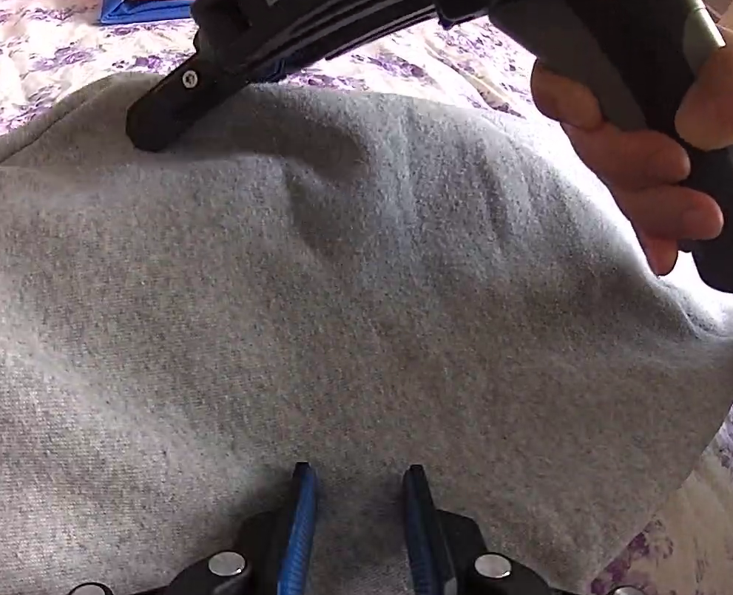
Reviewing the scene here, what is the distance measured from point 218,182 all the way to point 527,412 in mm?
121

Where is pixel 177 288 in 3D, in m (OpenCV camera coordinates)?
(-0.051, -0.004, 0.116)

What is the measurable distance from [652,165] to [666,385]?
0.291ft

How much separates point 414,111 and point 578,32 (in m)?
0.093

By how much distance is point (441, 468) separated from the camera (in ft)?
0.377

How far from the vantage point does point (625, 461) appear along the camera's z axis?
0.123m

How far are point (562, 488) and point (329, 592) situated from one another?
0.073m

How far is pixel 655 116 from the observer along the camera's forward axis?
0.094 metres

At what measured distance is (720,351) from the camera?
16.5 cm

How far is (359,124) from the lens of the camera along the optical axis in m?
0.160

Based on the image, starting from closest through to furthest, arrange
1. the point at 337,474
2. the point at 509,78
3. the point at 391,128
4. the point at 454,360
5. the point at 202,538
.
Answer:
the point at 202,538 < the point at 337,474 < the point at 454,360 < the point at 391,128 < the point at 509,78

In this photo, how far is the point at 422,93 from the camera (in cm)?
28.5

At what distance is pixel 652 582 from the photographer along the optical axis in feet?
0.371

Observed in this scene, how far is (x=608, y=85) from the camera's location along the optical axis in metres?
0.095

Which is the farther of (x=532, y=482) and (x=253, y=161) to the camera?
(x=253, y=161)

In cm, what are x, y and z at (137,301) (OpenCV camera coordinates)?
(-6.0, -0.1, 10.9)

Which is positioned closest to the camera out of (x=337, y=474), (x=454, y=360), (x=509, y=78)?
(x=337, y=474)

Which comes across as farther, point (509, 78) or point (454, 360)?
point (509, 78)

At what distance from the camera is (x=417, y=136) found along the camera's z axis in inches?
6.76

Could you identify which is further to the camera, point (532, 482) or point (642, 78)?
point (532, 482)

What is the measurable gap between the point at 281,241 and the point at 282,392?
4.7 centimetres

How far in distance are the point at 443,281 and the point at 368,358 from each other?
0.128ft

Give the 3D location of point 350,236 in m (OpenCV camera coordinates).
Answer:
(-0.005, -0.019, 0.144)
